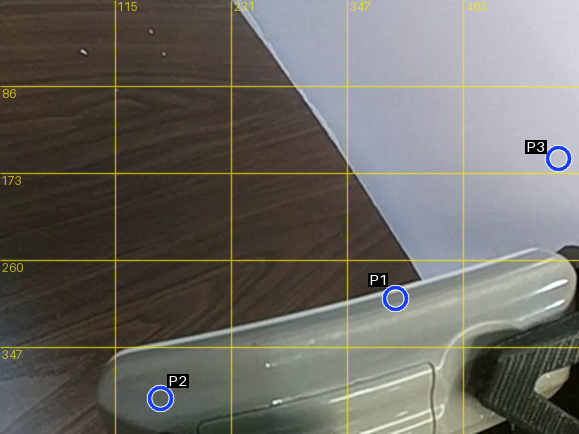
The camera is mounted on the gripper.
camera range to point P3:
0.544 m
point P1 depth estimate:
0.109 m
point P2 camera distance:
0.093 m
